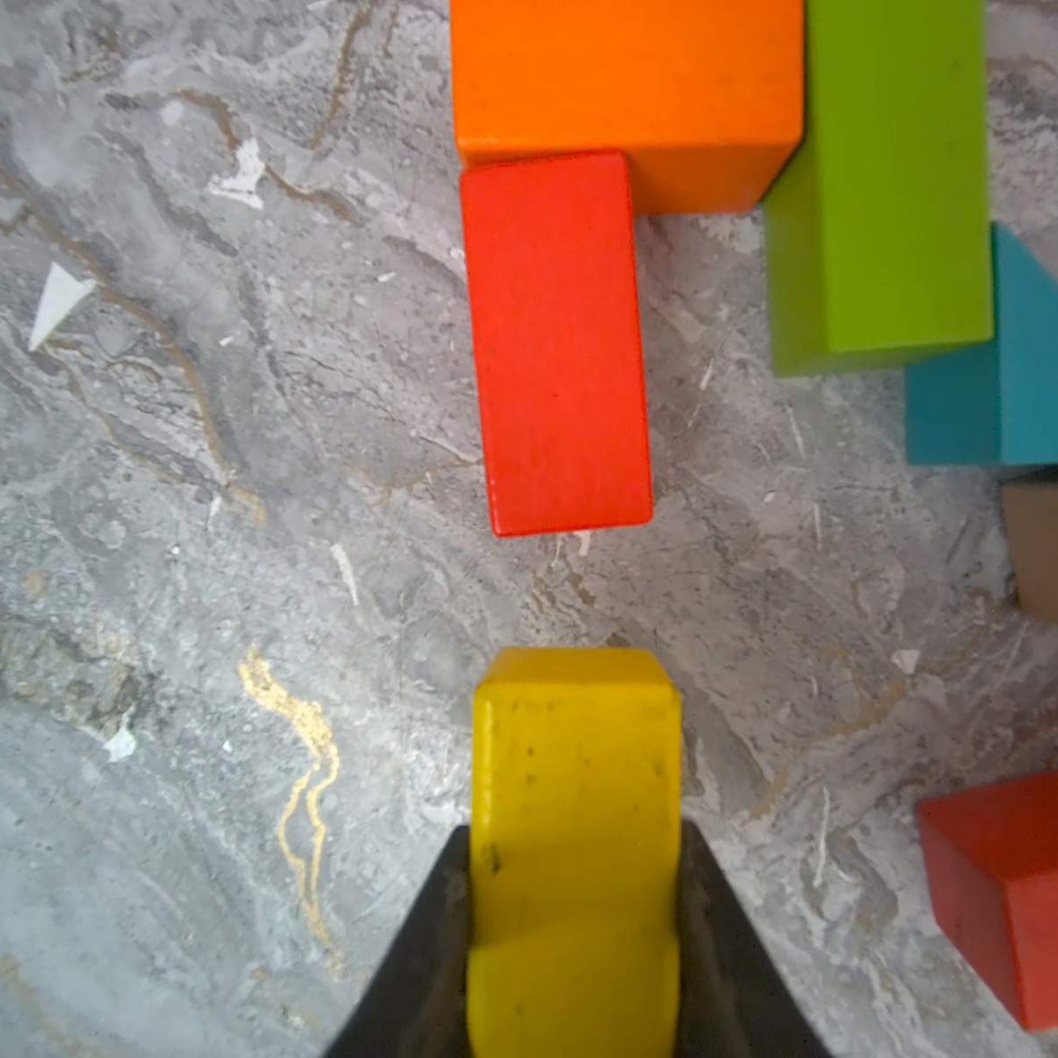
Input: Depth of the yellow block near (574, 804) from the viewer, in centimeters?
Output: 7.5
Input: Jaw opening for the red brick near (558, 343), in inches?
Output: 1.2
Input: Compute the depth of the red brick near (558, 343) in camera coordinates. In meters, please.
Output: 0.104
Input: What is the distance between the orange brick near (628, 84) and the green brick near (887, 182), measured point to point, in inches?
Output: 1.9
